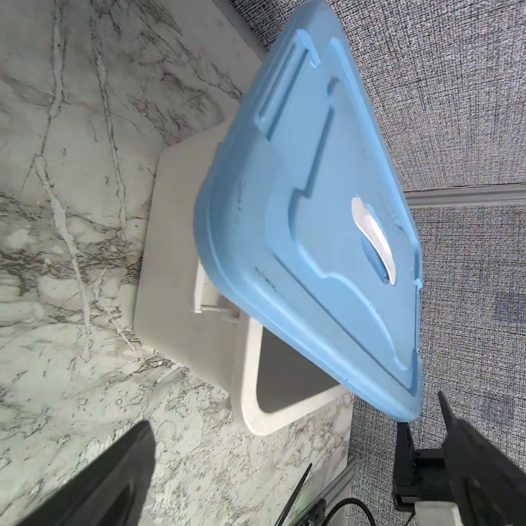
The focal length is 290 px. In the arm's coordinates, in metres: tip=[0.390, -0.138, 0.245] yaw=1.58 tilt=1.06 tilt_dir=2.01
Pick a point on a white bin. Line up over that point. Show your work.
White bin: at (188, 322)
Where the gripper would land: (22, 329)
Offset right in the image ≈ 0.068 m
Offset up in the image ≈ 0.002 m
Image right, in the arm's axes = (cos(yaw), sin(yaw)) = (cos(1.58), sin(1.58)) = (-0.009, 1.000)
Image up, in the arm's axes = (-sin(yaw), cos(yaw)) = (-1.000, -0.009)
Move = offset right * image right + offset up * image up = 0.068 * (-0.009, 1.000) + 0.002 * (-1.000, -0.009) = (-0.003, 0.068) m
New position = tip + move = (0.390, -0.138) + (-0.003, 0.068) = (0.387, -0.070) m
Length of the move = sqrt((-0.003)^2 + 0.068^2) = 0.068 m
Already lined up (within 0.02 m)? 0.068 >= 0.02, so no
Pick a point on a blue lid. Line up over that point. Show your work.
Blue lid: at (307, 243)
Where the gripper would land: (22, 329)
Offset right in the image ≈ 0.080 m
Offset up in the image ≈ 0.057 m
Image right, in the arm's axes = (cos(yaw), sin(yaw)) = (cos(1.58), sin(1.58)) = (-0.009, 1.000)
Image up, in the arm's axes = (-sin(yaw), cos(yaw)) = (-1.000, -0.009)
Move = offset right * image right + offset up * image up = 0.080 * (-0.009, 1.000) + 0.057 * (-1.000, -0.009) = (-0.058, 0.079) m
New position = tip + move = (0.390, -0.138) + (-0.058, 0.079) = (0.332, -0.059) m
Length of the move = sqrt((-0.058)^2 + 0.079^2) = 0.098 m
Already lined up (within 0.02 m)? 0.098 >= 0.02, so no
